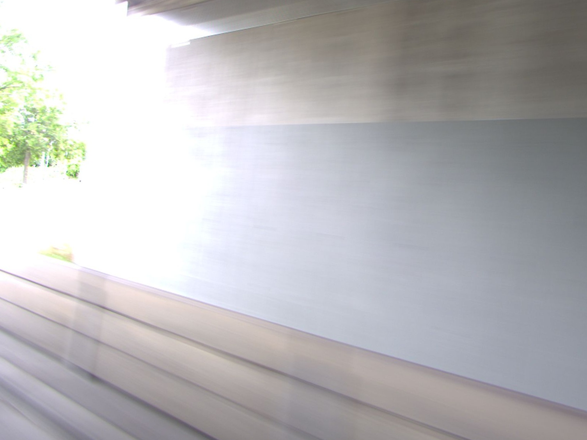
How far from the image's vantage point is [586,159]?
10.9 ft

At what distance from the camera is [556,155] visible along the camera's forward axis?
11.3ft

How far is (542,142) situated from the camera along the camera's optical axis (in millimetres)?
3526

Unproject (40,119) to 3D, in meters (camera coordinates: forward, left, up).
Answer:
(29.33, 18.15, 6.98)

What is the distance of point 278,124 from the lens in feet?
17.3

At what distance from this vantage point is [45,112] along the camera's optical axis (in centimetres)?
2968

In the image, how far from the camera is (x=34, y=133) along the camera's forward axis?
29365 millimetres

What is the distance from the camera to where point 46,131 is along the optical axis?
3356 cm

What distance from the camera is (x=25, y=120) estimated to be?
30.5 meters

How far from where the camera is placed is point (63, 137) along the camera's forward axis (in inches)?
1232

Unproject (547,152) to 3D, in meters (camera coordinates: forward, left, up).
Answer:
(3.49, -2.40, 0.61)
